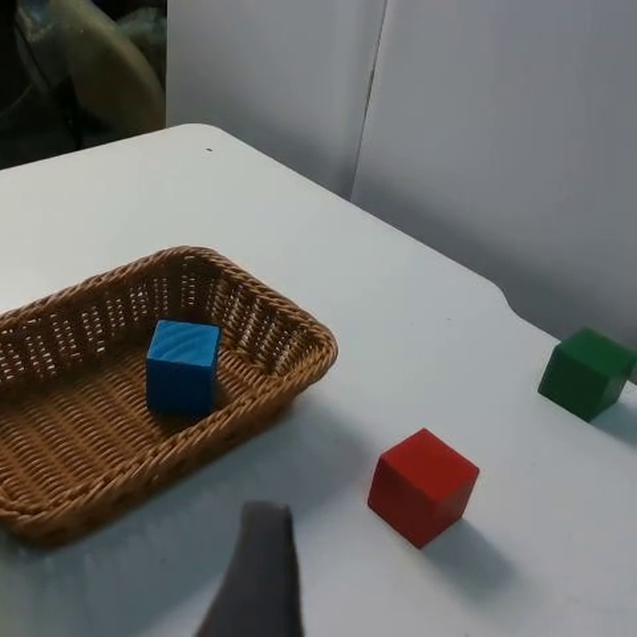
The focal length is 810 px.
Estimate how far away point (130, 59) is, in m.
2.20
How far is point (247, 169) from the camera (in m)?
1.01
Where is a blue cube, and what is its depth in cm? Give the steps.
Position in the image: (183, 348)
Edges: (178, 414), (185, 322)
Size in pixels = √((185 − 178)² + (414 − 322)²) = 92 px
Actual size ≈ 7.1 cm
Distance = focal length × actual size ÷ size in pixels = 810 × 7.1 ÷ 92 = 62.5 cm
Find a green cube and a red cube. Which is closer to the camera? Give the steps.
Green cube: pixel (588, 370), depth ≈ 65.6 cm
Red cube: pixel (422, 481), depth ≈ 53.9 cm
Depths: 53.9 < 65.6
Closer to the camera: red cube
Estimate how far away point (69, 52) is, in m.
2.34
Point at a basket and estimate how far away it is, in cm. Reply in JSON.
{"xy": [24, 401], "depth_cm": 63.6}
